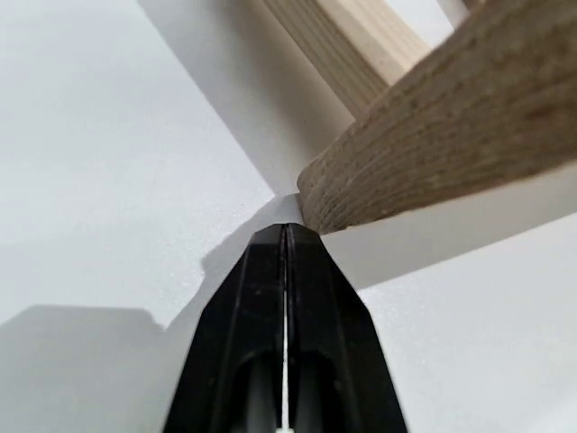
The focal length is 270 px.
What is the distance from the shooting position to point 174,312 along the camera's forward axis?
0.090m

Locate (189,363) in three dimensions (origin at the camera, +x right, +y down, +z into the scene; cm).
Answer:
(-1.9, 2.8, 5.4)

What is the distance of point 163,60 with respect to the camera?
12.3cm

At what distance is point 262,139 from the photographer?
12.2cm

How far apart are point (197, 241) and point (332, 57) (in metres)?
0.084

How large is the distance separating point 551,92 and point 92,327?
0.119 metres

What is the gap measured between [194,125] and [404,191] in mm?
91

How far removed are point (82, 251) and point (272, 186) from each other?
71mm

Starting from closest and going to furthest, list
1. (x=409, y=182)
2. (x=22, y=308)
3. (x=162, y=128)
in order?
1. (x=409, y=182)
2. (x=22, y=308)
3. (x=162, y=128)

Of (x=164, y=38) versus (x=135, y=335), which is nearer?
(x=135, y=335)

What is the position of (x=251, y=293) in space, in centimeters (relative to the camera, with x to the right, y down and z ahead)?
(-0.8, 1.6, 6.3)

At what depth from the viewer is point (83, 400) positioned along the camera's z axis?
7.8 centimetres

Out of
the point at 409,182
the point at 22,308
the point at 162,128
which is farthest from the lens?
the point at 162,128

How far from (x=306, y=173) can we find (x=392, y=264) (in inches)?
2.18

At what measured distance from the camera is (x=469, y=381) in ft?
0.358

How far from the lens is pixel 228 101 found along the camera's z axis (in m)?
0.124

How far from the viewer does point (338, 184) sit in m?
0.079

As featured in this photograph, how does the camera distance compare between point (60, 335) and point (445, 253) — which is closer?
point (60, 335)

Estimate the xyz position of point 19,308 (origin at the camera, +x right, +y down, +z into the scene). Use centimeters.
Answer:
(-8.0, 2.6, 8.1)

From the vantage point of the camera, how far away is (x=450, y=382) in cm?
10.7

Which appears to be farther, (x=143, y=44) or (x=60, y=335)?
(x=143, y=44)

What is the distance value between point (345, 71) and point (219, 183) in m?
0.063

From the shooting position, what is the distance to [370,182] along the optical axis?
0.222 ft
